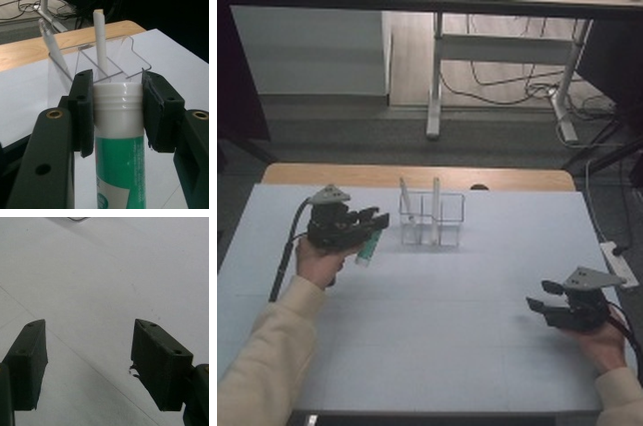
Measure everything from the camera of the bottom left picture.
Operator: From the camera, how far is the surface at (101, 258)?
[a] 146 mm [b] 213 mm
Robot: b
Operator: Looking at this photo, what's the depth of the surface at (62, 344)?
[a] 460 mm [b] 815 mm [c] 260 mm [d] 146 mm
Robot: d
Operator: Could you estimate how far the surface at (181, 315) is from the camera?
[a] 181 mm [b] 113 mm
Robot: a
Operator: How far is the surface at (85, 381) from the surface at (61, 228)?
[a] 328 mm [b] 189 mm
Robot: b
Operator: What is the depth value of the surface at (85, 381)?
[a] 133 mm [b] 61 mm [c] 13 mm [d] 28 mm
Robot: a
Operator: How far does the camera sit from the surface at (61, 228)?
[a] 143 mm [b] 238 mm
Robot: b
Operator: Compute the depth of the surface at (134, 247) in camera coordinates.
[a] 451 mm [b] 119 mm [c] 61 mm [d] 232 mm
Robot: d
